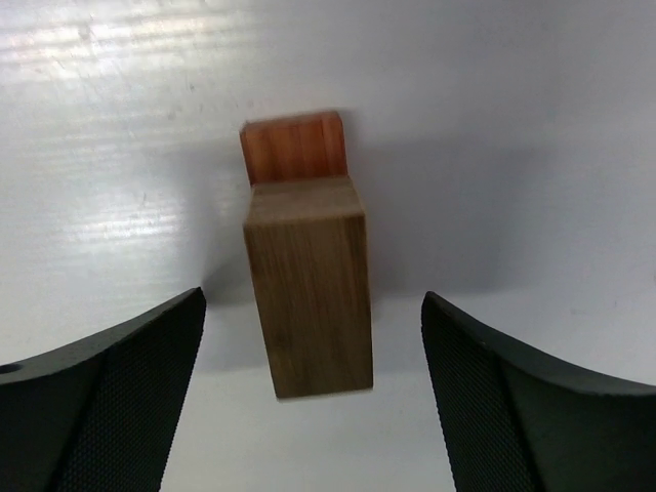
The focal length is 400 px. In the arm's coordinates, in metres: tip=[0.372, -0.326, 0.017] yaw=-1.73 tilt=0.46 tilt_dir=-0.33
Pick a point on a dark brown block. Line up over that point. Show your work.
Dark brown block: at (303, 226)
Going straight down, the gripper lands at: (310, 296)
Offset right in the picture ≈ -0.003 m
Offset up in the picture ≈ 0.044 m
Picture right, in the arm's axes = (cos(yaw), sin(yaw)) = (cos(-1.73), sin(-1.73)) = (-0.159, -0.987)
Picture up, in the arm's axes = (-sin(yaw), cos(yaw)) = (0.987, -0.159)
Move = offset right × picture right + offset up × picture up = -0.003 × (-0.159, -0.987) + 0.044 × (0.987, -0.159) = (0.044, -0.004) m
Target = tip + move = (0.372, -0.326) + (0.044, -0.004) = (0.416, -0.330) m
Length of the move = √(0.044² + (-0.004)²) = 0.044 m
Lined up already (within 0.02 m)? 0.044 ≥ 0.02, so no
